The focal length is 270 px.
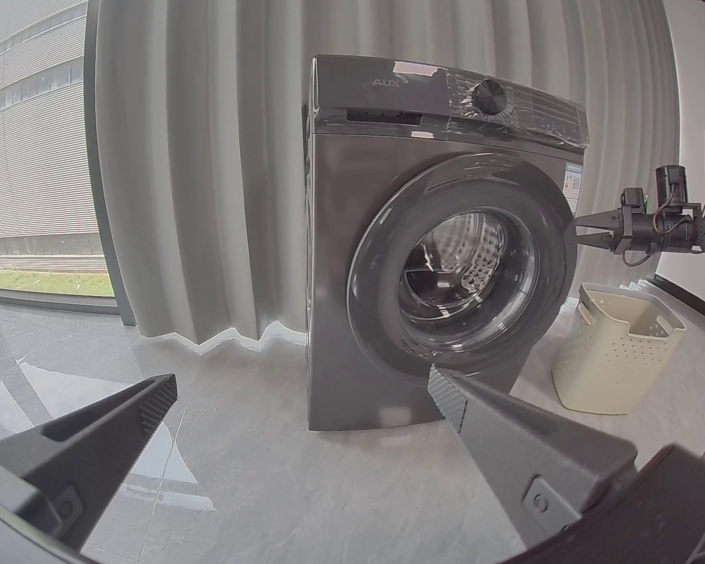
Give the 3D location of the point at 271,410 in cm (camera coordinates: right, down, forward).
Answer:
(-22.1, 38.2, 73.4)

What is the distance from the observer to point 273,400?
2.520 ft

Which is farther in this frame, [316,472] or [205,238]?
[205,238]

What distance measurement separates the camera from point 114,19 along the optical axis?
349mm

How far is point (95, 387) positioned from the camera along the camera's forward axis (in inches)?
24.06

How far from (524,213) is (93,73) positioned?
1278 mm

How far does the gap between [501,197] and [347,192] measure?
0.975ft

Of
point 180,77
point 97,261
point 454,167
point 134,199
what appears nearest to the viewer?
point 454,167

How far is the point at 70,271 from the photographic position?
0.912 m

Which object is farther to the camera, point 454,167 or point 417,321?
point 417,321

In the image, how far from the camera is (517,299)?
1.947 ft

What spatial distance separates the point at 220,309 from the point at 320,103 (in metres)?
0.820

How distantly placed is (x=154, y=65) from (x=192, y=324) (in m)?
0.863

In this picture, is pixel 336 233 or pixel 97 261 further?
pixel 97 261

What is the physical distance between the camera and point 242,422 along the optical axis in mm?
675

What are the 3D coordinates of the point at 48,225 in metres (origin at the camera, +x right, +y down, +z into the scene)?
(-1.433, -0.219, 0.753)

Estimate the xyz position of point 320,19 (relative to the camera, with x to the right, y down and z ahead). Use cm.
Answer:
(-5.4, -75.8, 55.8)

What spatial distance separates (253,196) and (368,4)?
713 millimetres

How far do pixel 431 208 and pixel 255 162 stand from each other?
1.764ft

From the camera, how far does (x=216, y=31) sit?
0.487m

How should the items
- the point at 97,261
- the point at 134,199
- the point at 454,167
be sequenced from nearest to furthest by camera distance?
the point at 454,167 → the point at 134,199 → the point at 97,261

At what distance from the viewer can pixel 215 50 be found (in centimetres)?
51.8

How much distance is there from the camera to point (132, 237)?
688 millimetres
